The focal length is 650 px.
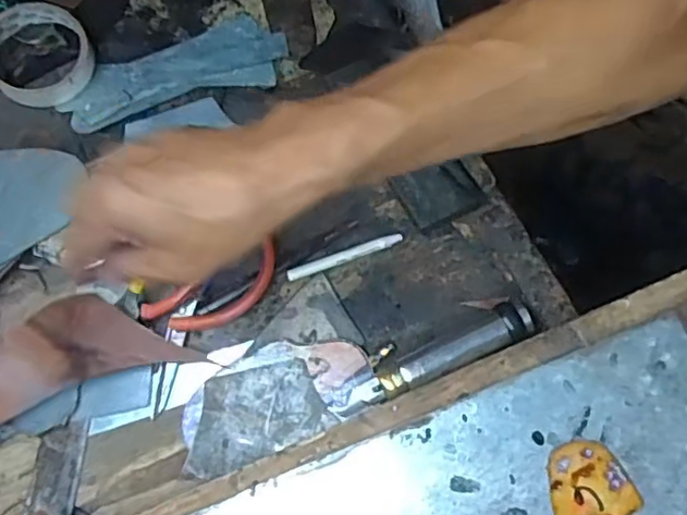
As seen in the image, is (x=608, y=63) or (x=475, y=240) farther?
(x=475, y=240)

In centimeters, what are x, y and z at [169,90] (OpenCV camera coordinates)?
(-14.8, -14.2, 55.7)

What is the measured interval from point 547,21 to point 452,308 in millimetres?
205

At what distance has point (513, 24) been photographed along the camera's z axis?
1.044ft

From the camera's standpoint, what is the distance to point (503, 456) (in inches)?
15.51

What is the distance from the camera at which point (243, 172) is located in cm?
30.3

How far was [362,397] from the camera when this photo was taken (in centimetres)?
43.1

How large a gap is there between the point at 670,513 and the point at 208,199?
0.314m

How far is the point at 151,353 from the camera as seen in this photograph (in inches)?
17.71

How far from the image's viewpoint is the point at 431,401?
409 mm

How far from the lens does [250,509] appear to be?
0.395 meters

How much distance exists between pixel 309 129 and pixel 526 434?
0.229 metres

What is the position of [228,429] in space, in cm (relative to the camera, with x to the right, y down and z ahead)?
(-7.7, 11.5, 43.8)

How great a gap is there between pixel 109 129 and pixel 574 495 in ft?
1.468

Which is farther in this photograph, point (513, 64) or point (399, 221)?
point (399, 221)

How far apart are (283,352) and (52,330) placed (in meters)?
0.153

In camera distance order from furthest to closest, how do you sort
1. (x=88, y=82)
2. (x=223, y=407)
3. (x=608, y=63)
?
(x=88, y=82) > (x=223, y=407) > (x=608, y=63)

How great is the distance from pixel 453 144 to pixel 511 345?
154mm

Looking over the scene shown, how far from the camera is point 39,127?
54.8cm

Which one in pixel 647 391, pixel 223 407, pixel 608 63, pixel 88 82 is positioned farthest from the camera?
pixel 88 82

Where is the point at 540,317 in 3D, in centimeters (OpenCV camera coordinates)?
(13.6, 4.1, 45.0)

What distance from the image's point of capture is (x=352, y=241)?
48.0 centimetres

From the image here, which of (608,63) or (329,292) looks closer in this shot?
(608,63)
